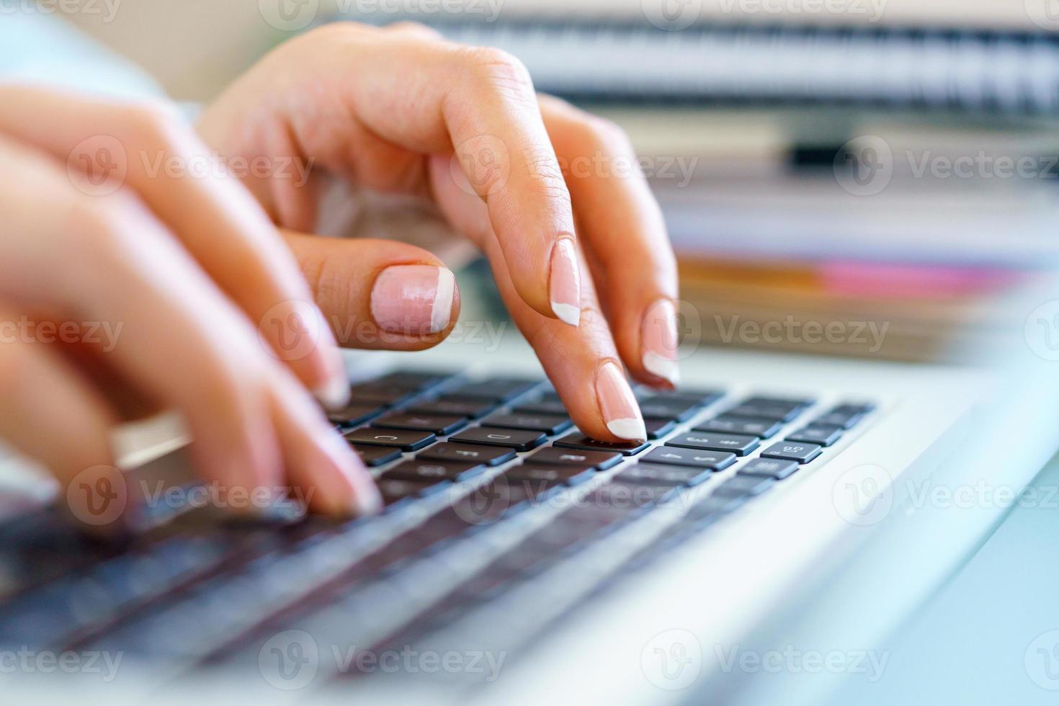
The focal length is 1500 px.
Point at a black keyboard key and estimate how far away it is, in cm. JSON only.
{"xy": [433, 471], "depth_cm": 23.5}
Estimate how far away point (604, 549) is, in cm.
20.3
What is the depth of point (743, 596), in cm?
19.4
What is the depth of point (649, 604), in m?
0.191
